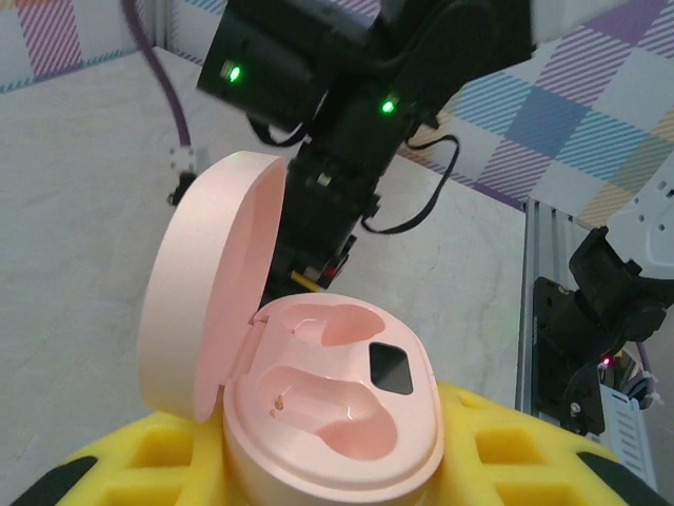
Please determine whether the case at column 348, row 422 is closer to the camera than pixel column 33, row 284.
Yes

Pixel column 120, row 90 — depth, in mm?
608

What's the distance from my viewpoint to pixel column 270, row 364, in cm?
7.7

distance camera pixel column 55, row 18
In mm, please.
587

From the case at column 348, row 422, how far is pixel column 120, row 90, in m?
0.679

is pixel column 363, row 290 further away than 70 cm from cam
No

